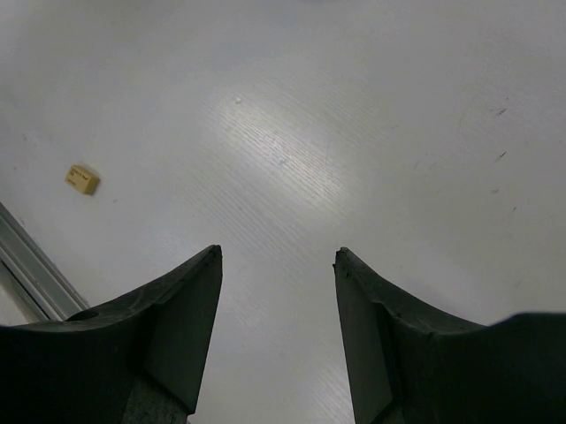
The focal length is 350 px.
Can you estimate how long the tiny tan block at (81, 178) is? A rough figure will do.
Answer: 4 centimetres
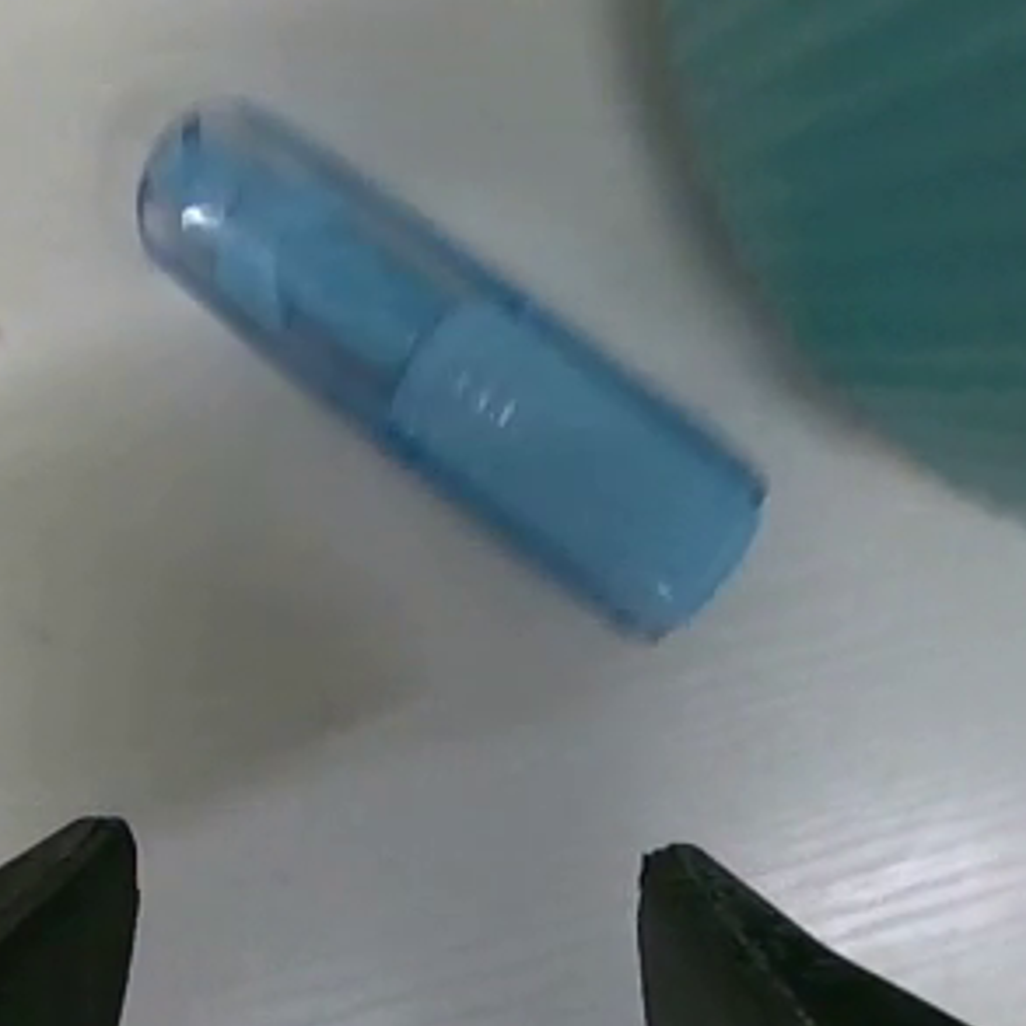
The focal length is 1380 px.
Can you estimate how long the blue eraser at (491, 397) is? A rough figure will do.
Answer: 9 centimetres
